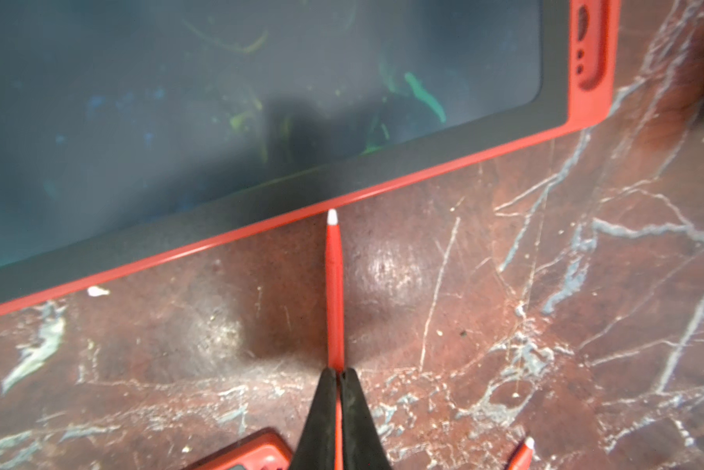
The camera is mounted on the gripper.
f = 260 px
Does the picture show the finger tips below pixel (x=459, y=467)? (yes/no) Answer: no
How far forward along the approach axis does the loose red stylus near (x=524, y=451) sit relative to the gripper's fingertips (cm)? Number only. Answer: 0.9
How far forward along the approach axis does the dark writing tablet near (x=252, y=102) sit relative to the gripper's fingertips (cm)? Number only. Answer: 1.4
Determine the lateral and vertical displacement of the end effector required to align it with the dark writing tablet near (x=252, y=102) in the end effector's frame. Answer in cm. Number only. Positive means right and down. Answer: (-2.3, -8.5)
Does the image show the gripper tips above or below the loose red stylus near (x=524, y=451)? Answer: above
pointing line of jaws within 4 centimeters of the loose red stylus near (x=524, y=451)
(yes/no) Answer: no
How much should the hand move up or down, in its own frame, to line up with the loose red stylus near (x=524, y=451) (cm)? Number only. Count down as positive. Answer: 5.9
